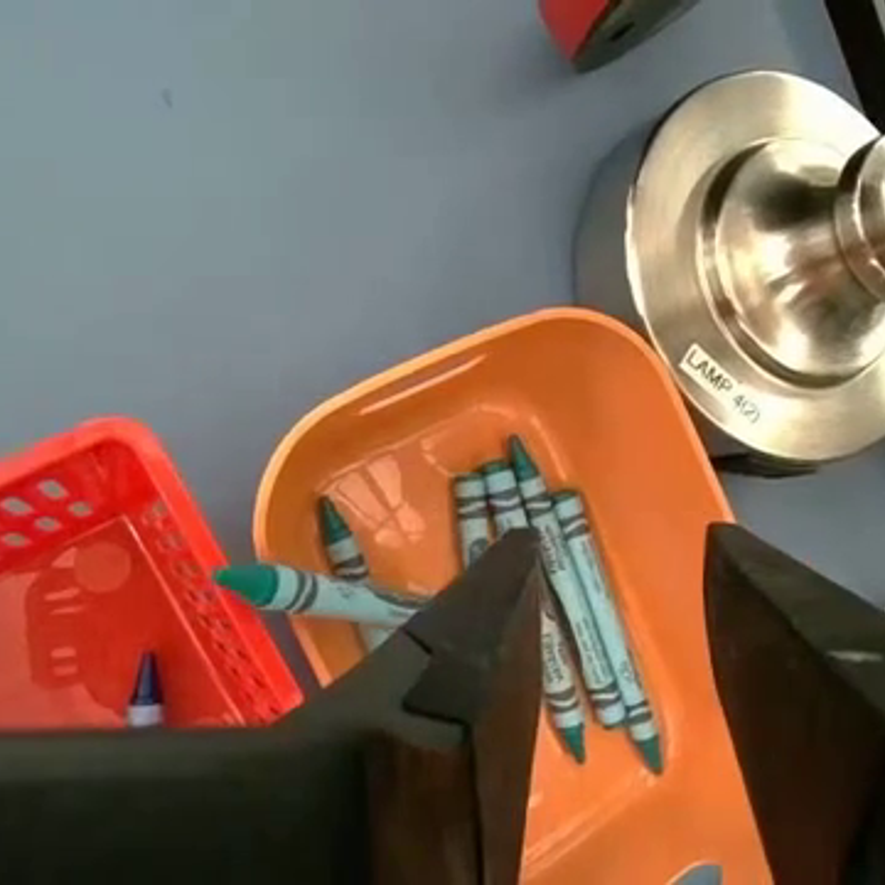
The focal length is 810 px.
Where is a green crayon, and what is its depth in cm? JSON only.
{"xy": [564, 502], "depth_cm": 23.8}
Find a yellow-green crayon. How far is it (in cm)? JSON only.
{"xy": [505, 500], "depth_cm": 23.1}
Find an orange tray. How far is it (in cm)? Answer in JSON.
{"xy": [554, 379], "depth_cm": 22.0}
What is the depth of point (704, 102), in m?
0.236
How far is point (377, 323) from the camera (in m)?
0.230
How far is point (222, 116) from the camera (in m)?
0.217
